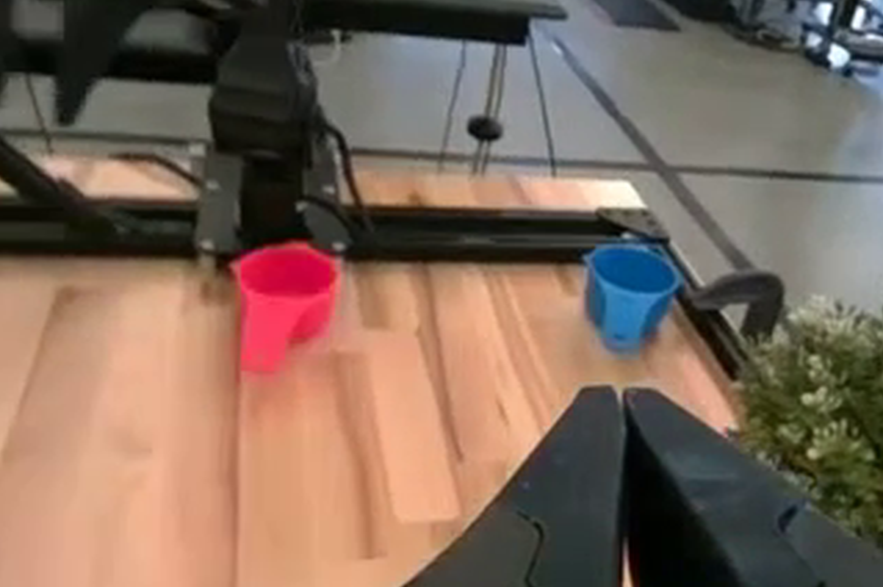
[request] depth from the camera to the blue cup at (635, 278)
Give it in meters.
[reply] 0.799 m.
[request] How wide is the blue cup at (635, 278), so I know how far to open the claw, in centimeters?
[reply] 7.3 cm.
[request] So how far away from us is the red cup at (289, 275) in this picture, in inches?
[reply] 28.1 in.
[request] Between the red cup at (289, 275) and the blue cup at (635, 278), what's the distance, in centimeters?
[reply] 29.6 cm.
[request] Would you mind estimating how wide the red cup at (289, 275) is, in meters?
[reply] 0.066 m.
